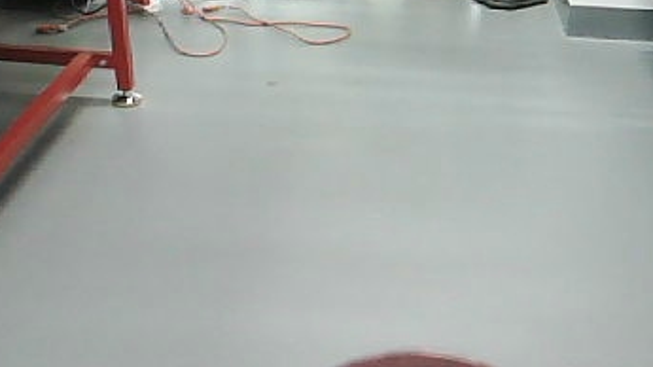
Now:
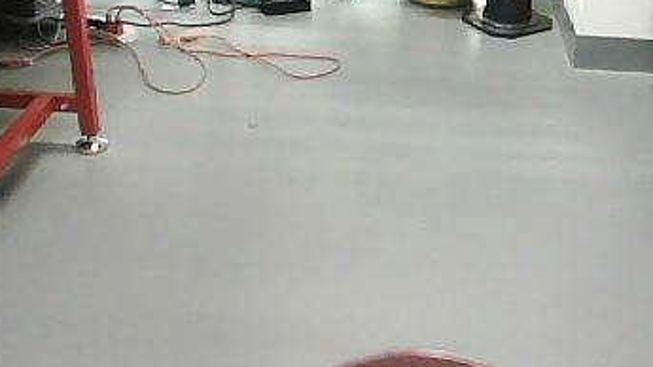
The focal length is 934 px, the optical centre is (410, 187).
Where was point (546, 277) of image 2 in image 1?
[539, 209]
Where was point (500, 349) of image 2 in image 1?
[498, 266]
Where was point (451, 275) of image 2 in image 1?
[454, 208]
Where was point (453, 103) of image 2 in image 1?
[455, 66]
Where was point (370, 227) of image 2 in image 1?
[380, 169]
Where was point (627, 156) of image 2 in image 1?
[615, 111]
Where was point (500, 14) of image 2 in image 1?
out of view
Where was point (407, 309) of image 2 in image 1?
[415, 235]
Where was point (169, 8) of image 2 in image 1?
out of view
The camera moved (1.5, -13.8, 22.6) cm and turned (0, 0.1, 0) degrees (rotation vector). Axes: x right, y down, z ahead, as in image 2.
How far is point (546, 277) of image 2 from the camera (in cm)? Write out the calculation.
Same point in image 1: (539, 209)
Lens distortion: small
With the camera's turn undone = (539, 209) rotated by (0, -0.1, 0) degrees = (537, 209)
Shift in y = 209 - 277 = -68 px
Pixels from centre = 209 - 187 = 22 px
Depth = (focal length × move down - pixels from centre × move ahead) / shift = (934 × (-13.8) - 22 × 22.6) / (-68) = (-12889.2 - 497.2) / (-68) = -13386.4 / (-68) = 196.9 cm
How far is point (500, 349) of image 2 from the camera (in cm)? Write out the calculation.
Same point in image 1: (498, 266)
Lens distortion: small
With the camera's turn undone = (498, 266) rotated by (0, -0.1, 0) degrees = (496, 266)
Shift in y = 266 - 349 = -83 px
Pixels from centre = 266 - 187 = 79 px
Depth = (focal length × move down - pixels from centre × move ahead) / shift = (934 × (-13.8) - 79 × 22.6) / (-83) = (-12889.2 - 1785.4) / (-83) = -14674.6 / (-83) = 176.8 cm
